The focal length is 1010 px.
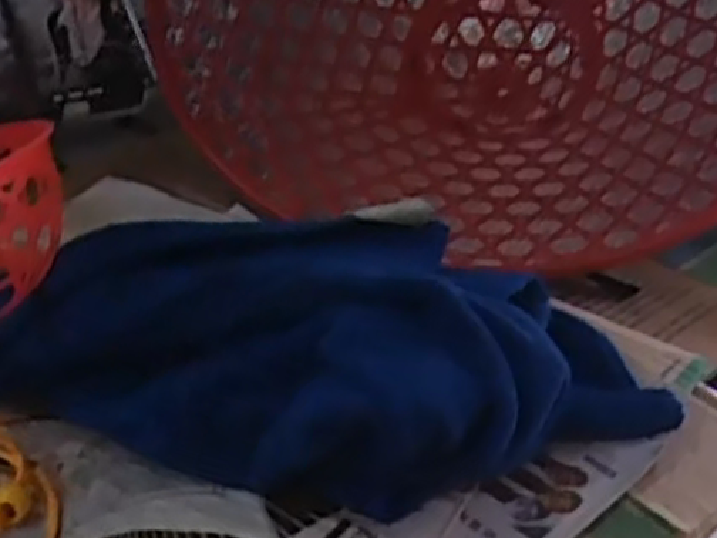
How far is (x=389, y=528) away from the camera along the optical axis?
0.360 m

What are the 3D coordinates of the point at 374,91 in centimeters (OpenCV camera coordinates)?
(1.1, -12.0, 68.4)

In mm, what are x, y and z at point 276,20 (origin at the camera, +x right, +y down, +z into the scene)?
(-53, -162, 664)

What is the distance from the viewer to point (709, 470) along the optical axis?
408 millimetres

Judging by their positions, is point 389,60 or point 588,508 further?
point 389,60

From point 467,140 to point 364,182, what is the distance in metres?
0.106

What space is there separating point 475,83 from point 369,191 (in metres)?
0.184

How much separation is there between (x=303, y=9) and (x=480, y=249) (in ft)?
0.773

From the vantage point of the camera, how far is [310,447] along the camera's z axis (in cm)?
34.4

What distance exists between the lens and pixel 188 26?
0.627 metres

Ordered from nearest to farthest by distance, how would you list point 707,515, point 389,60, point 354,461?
point 354,461, point 707,515, point 389,60

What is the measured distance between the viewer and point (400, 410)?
33.5 centimetres

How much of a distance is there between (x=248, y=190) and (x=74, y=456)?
0.689 feet

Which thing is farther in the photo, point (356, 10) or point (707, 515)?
point (356, 10)

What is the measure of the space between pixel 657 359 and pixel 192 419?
227mm

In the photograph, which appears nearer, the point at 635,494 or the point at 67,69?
the point at 635,494

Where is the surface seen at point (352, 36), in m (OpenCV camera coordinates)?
(-0.004, -0.159, 0.690)

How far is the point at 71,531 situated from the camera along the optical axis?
357mm

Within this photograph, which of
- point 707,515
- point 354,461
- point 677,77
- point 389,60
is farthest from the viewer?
point 389,60

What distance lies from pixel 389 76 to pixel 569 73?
128mm

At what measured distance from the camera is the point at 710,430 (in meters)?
0.430

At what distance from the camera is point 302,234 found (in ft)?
1.432

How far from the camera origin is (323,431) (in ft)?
1.107
